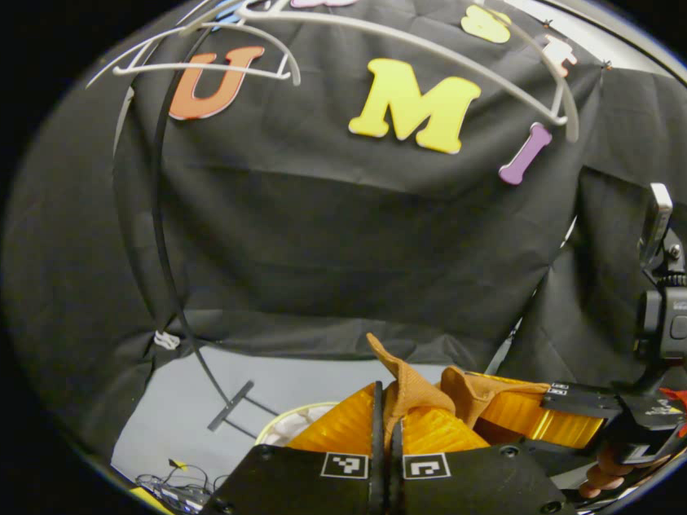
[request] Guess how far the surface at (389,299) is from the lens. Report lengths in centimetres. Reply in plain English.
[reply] Approximately 87.9 cm.
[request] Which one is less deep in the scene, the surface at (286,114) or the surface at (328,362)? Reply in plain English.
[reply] It's the surface at (286,114).
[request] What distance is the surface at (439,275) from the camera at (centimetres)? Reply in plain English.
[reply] Approximately 83.6 cm.
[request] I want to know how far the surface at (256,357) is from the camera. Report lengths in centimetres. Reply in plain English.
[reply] About 97.5 cm from the camera.
